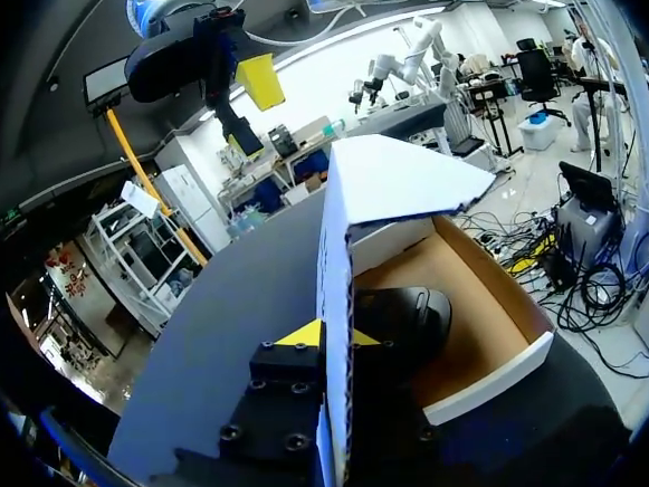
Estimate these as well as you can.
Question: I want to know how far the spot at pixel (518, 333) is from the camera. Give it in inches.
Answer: 4.5

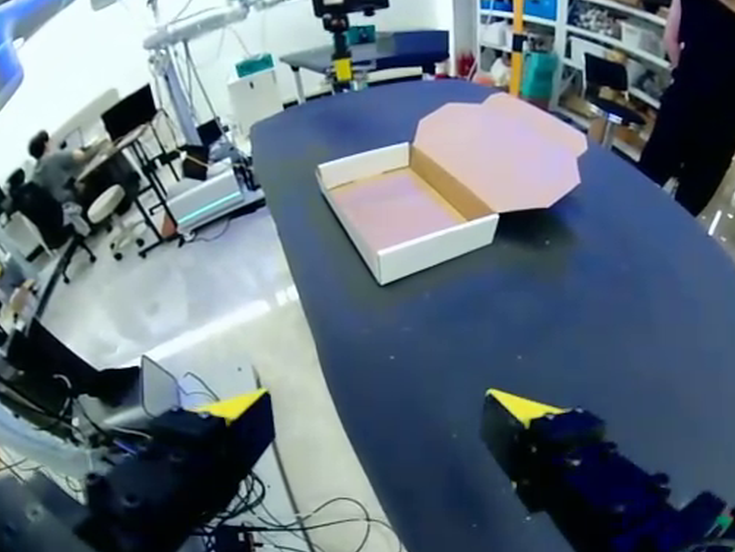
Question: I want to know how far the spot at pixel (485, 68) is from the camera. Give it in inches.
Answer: 112.4

